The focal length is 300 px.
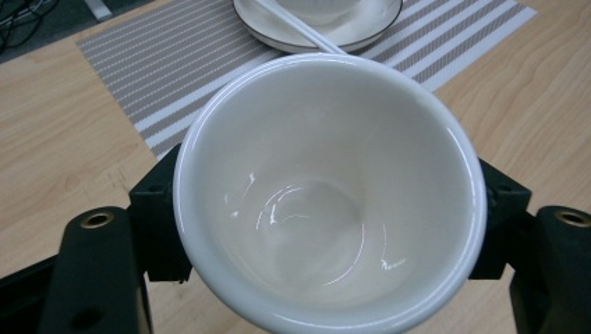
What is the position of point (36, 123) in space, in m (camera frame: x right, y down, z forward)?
(-0.237, -0.041, 0.275)

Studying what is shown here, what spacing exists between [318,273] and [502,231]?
0.053 m

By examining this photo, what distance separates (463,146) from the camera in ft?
0.254

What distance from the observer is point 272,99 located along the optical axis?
0.089m

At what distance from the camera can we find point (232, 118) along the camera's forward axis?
0.085 meters

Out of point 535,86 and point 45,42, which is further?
point 45,42

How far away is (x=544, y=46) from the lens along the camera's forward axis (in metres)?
0.330

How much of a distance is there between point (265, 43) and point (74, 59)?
8.01 inches

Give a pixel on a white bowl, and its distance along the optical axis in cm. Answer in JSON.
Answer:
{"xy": [328, 195], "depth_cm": 10.6}

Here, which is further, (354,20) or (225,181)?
(354,20)

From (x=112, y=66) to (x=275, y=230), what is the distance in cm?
30.8

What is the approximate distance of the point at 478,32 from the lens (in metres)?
0.342

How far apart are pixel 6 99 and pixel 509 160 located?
1.528ft

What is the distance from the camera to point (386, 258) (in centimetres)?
8.9

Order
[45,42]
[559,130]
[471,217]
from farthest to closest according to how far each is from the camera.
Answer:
[45,42]
[559,130]
[471,217]

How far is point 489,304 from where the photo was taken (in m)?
0.200

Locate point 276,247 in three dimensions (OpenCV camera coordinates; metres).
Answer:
(-0.006, 0.026, 0.100)

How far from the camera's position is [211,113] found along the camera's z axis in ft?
0.262
